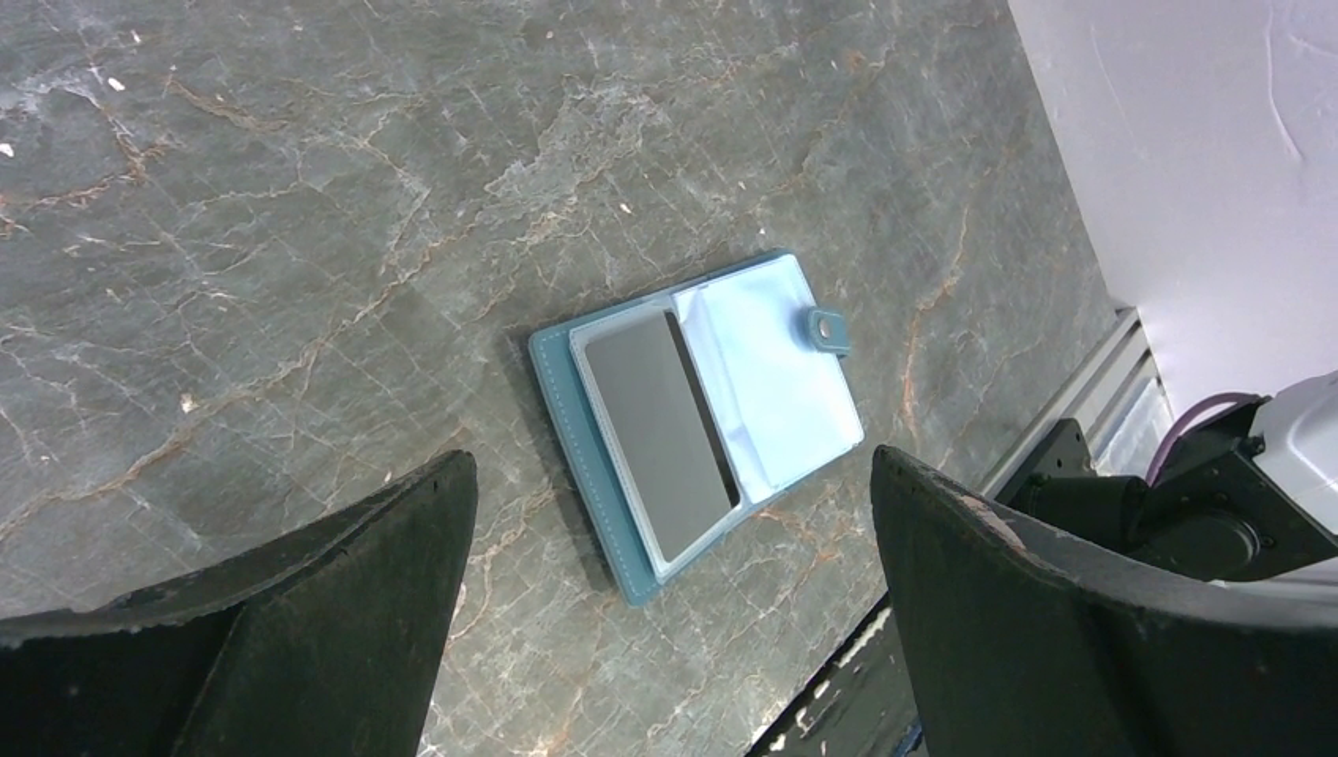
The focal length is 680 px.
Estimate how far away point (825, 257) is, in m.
0.361
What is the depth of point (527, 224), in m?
0.255
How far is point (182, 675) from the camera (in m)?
0.060
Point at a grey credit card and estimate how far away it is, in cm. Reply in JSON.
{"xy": [666, 437], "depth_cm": 26.3}
